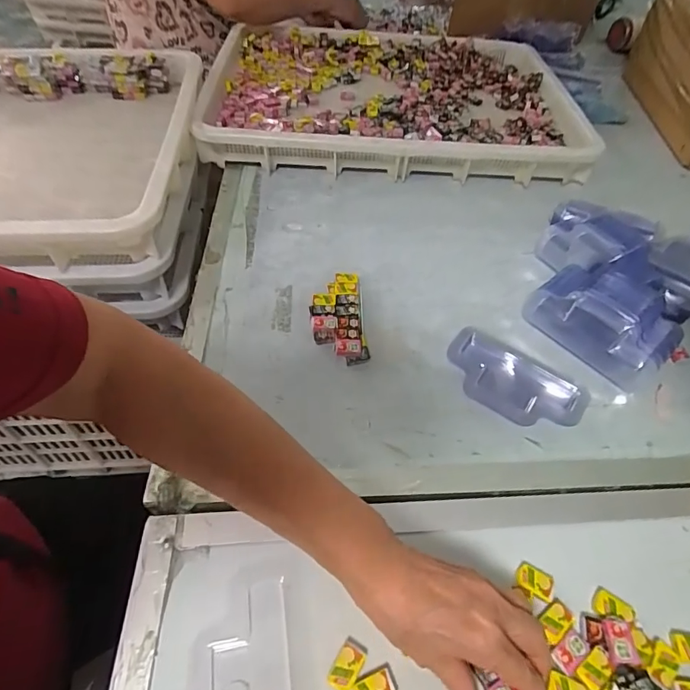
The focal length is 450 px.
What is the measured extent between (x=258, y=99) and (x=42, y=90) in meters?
0.343

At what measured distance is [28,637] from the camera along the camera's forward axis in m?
0.353

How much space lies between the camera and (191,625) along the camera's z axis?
1.050ft

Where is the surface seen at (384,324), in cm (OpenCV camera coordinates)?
(4.6, -2.3, 51.5)

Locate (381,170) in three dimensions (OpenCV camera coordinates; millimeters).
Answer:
(60, -279, 718)

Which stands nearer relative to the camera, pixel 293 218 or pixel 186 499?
pixel 186 499

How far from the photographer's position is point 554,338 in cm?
48.7

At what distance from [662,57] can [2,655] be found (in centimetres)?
131.0

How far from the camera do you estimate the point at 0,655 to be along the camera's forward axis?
0.322m

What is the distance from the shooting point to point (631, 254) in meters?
0.505

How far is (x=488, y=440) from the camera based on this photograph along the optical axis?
0.422m

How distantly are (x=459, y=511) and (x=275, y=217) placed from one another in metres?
0.456

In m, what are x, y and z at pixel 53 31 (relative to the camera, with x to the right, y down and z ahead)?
(-0.824, -0.888, 1.296)

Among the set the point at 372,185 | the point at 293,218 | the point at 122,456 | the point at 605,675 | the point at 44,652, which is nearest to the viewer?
the point at 605,675

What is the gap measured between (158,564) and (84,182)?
54.3 cm

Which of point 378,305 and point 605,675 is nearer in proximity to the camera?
point 605,675

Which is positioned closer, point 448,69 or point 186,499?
point 186,499

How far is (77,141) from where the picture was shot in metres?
0.696

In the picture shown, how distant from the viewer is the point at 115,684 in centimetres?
29.9

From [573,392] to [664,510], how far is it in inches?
4.91

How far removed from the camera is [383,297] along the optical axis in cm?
54.9

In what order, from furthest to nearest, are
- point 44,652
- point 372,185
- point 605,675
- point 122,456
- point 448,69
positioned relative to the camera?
1. point 448,69
2. point 372,185
3. point 122,456
4. point 44,652
5. point 605,675

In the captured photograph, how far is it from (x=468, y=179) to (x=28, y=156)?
0.673 m
